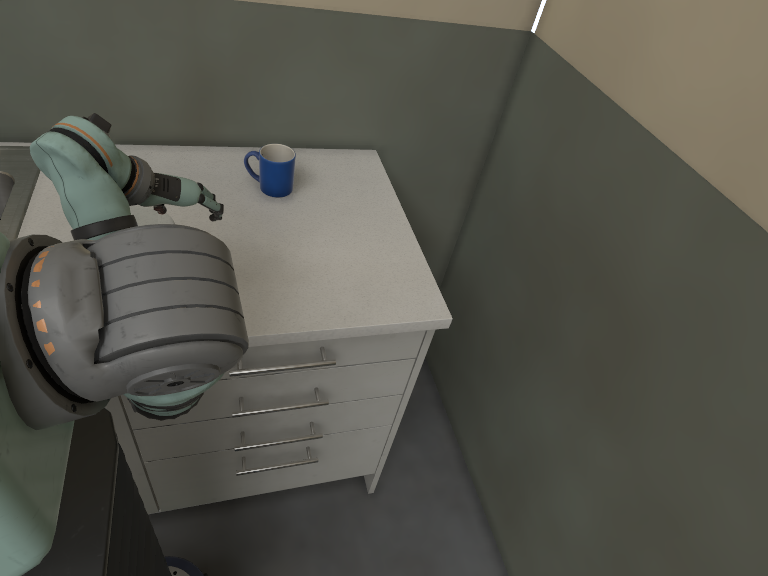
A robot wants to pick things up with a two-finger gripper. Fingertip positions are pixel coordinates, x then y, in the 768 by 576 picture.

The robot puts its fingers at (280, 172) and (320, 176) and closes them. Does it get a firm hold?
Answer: No

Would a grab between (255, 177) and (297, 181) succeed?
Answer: No

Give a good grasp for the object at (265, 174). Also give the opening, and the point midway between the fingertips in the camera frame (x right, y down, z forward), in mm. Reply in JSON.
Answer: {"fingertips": [[255, 166], [296, 171]], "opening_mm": 90, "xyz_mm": [-240, -264, 1122]}

